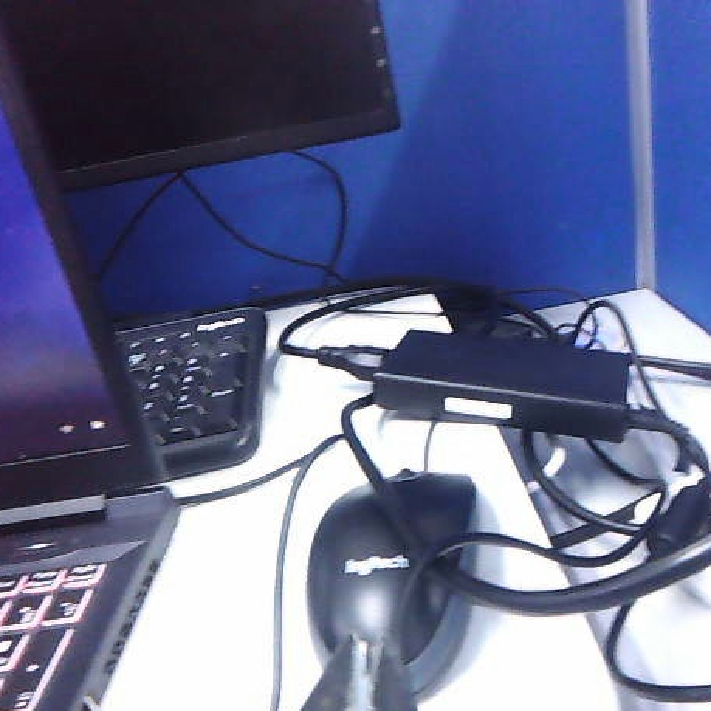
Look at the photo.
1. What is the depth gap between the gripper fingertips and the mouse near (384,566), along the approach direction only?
101 millimeters
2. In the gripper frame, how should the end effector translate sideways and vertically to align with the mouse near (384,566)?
9 millimeters left, 94 millimeters down
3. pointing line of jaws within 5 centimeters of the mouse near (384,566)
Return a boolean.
false
